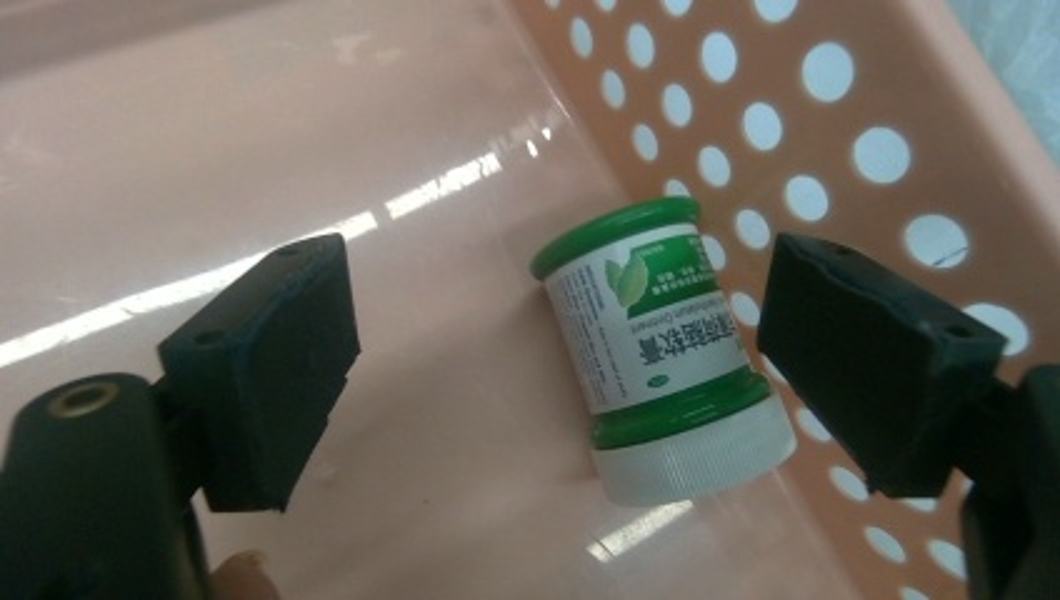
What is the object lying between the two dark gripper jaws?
A small jar of ointment.

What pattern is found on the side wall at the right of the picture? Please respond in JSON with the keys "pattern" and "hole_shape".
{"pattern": "rows of perforations", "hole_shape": "round"}

Please check if the small jar near 663,348's width goes beyond 4.5 cm. Answer in JSON.
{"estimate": false}

Give an estimate of the overall length of the small jar near 663,348. [centimetres] Round it. Answer in JSON.
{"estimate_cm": 5}

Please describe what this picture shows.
A small green jar with a white label and a whitish lid lies on its side in a pinkish-orange plastic basket, between the two dark jaws of a gripper.

